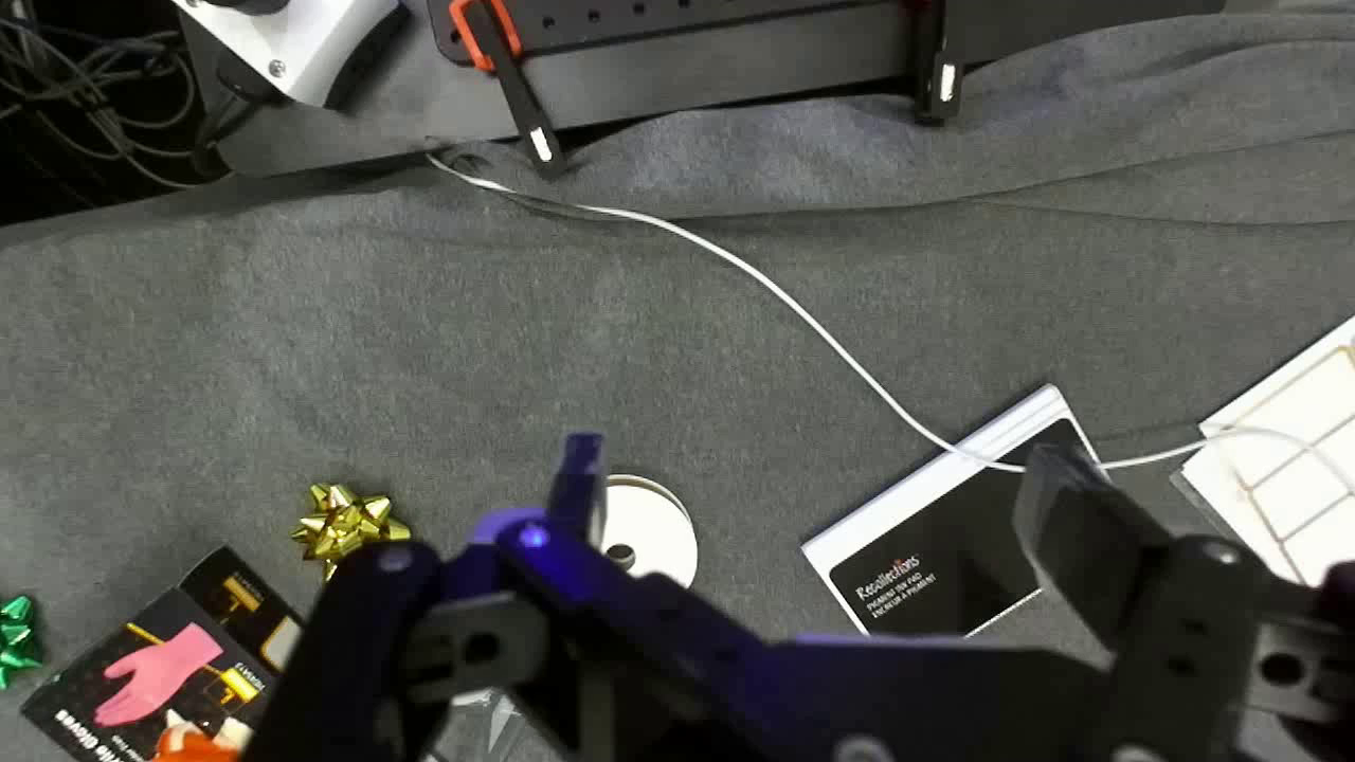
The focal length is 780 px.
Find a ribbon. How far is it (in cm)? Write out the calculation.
Pixel: (350, 522)
Edges: (301, 542), (387, 497)
Size in the image = √((387 - 301)² + (542 - 497)²) = 97 px
Real size ≈ 6.3 cm
Depth = focal length · real size / size in the image = 780 · 6.3 / 97 = 50.7 cm
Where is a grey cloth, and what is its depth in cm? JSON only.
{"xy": [368, 334], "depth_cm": 47.6}
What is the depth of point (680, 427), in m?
0.504
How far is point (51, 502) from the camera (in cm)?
49.0
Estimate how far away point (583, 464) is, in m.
0.141
